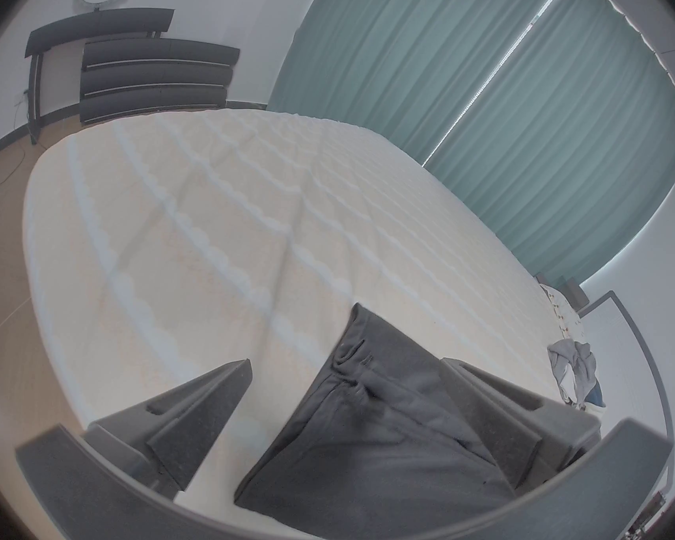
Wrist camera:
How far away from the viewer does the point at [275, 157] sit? ~33 cm
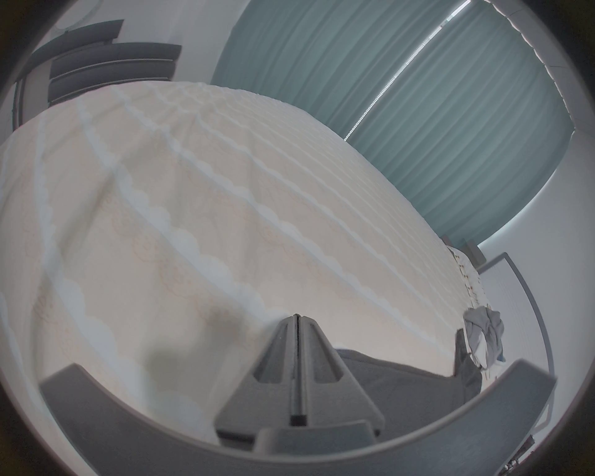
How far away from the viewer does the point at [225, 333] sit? ~8 cm
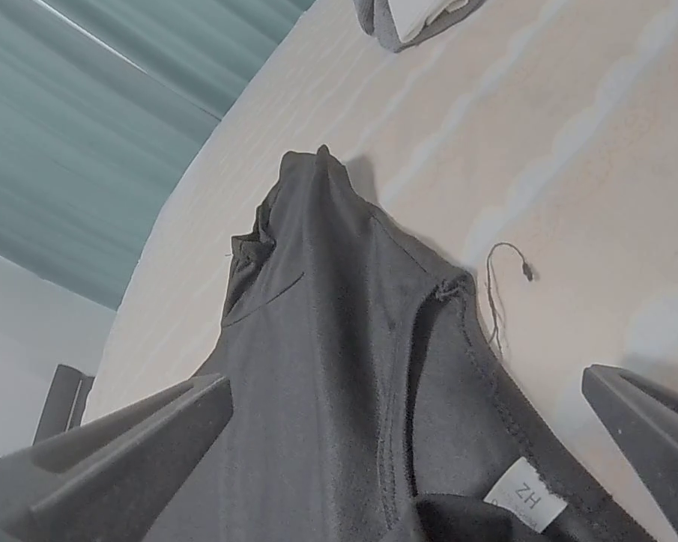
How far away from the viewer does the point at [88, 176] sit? ~175 cm
